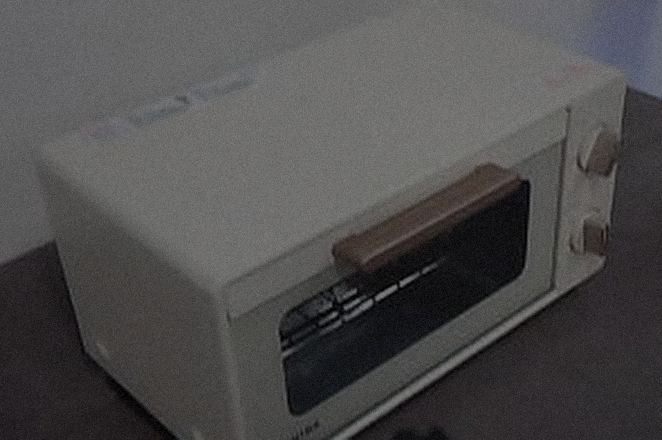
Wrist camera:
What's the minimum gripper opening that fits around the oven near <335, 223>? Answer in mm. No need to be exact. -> 262 millimetres or so.
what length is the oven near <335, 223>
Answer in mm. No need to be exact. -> Estimated 408 millimetres.
